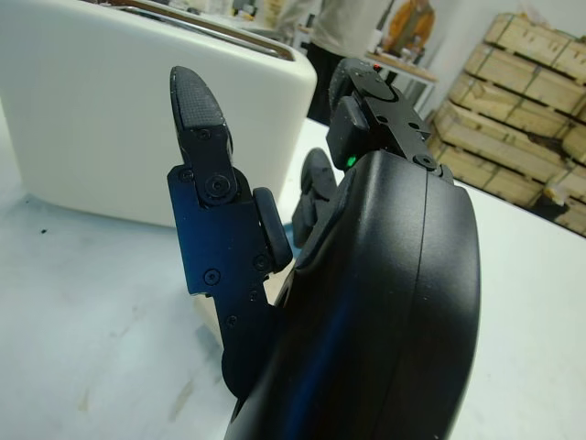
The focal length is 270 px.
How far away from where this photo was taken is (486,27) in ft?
9.052

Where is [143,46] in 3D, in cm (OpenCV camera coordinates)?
(-9.2, -11.1, 17.9)

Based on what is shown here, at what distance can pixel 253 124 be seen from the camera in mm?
218

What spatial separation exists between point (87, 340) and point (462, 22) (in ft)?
13.277

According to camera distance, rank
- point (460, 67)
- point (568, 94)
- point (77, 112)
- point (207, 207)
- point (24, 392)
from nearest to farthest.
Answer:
point (207, 207) → point (24, 392) → point (77, 112) → point (568, 94) → point (460, 67)

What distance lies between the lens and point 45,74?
0.606 ft

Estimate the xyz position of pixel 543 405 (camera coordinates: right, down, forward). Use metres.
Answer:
(0.267, 0.195, 0.269)

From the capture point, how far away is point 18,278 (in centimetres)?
20.7

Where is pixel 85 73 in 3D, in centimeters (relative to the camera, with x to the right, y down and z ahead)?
(-13.6, -9.7, 18.7)

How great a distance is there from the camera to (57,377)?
6.75 inches

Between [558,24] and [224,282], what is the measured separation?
12.705 feet

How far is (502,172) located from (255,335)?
3.822m

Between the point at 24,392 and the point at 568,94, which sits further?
the point at 568,94

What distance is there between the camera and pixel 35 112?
0.655ft

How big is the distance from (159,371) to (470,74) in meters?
3.827

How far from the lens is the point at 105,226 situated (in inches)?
10.39

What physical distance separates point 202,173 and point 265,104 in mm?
150

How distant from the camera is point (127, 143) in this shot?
219 mm

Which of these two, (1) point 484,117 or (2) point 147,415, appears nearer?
(2) point 147,415

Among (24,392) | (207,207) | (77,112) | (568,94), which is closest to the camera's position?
(207,207)

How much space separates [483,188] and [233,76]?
378.4 cm

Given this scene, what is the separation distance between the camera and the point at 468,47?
295.5 cm

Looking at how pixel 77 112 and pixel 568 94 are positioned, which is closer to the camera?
pixel 77 112
